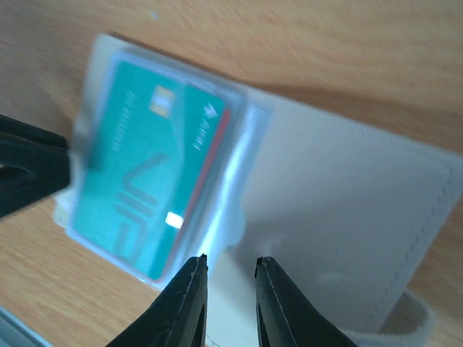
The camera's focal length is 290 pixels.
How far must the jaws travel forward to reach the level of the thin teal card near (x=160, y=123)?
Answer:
1.9 in.
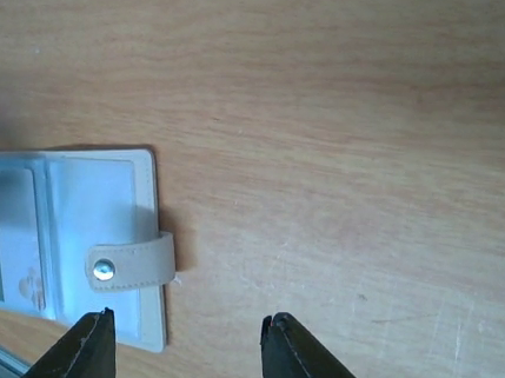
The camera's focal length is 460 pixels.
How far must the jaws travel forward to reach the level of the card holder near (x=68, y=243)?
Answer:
5.6 in.
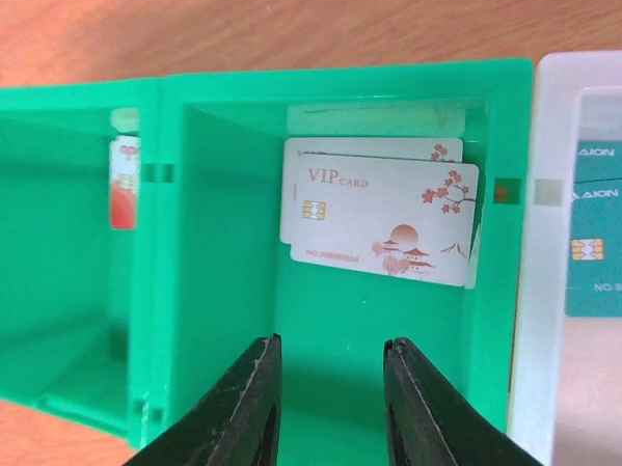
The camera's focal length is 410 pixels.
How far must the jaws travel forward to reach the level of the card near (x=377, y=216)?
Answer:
4.0 in.
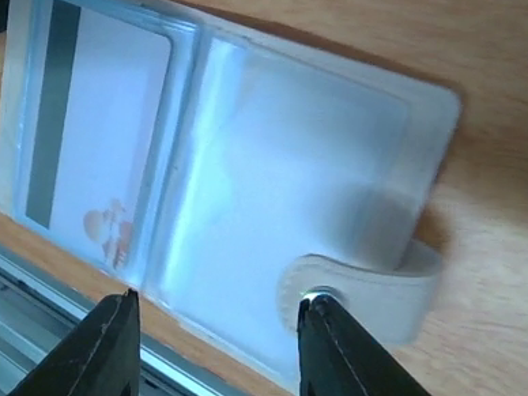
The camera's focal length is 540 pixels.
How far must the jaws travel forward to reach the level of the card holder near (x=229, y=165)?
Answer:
2.8 in.
